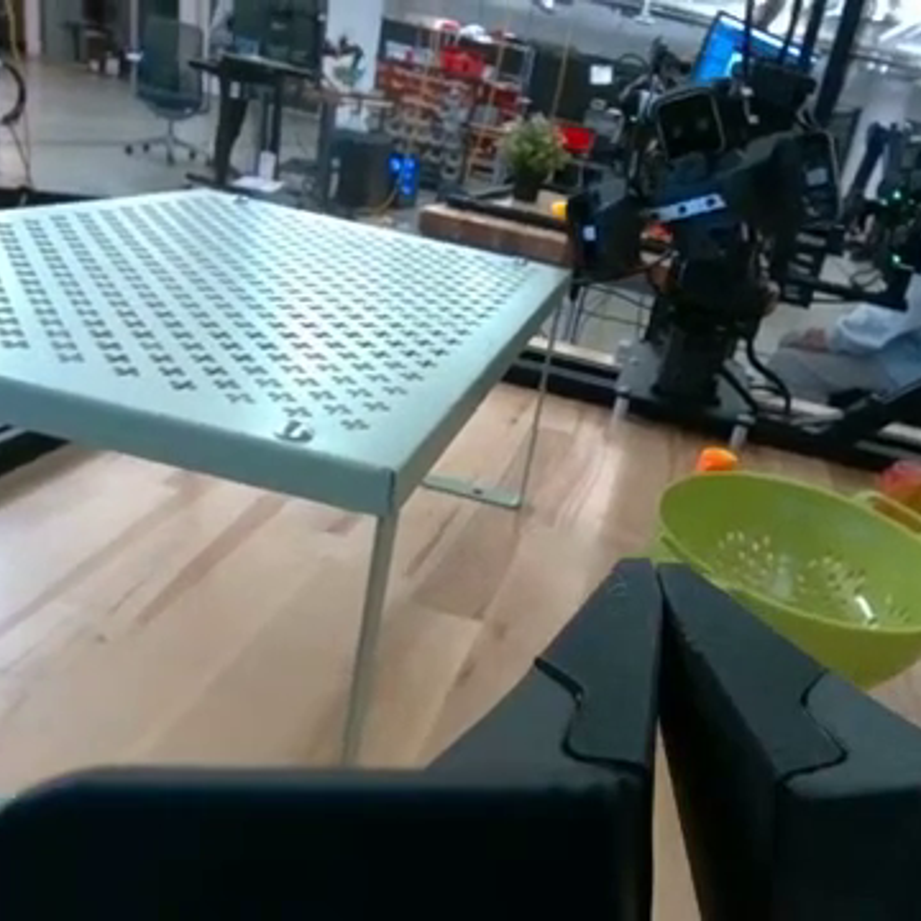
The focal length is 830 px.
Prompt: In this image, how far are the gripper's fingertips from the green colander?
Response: Distance is 36.5 cm.

